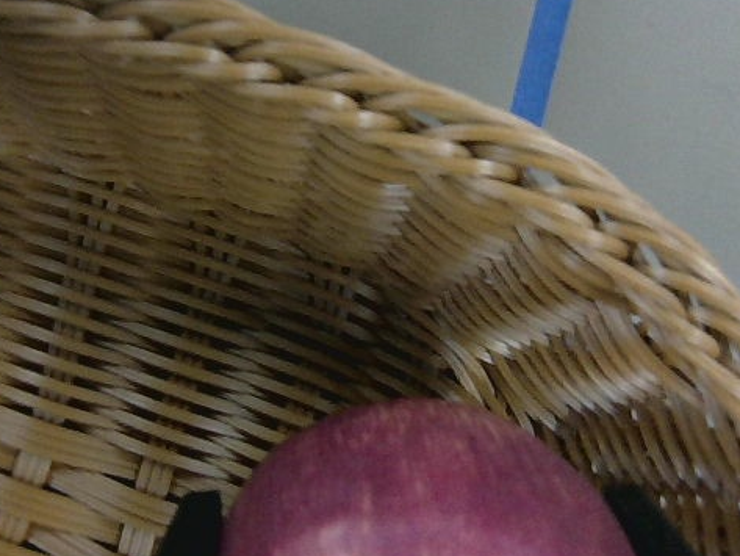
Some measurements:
Prompt: From the gripper's perspective, how far above or below its aim is the dark purple apple at 412,511? A rough figure will do. Write numbers in words.
Response: Up twenty-two millimetres

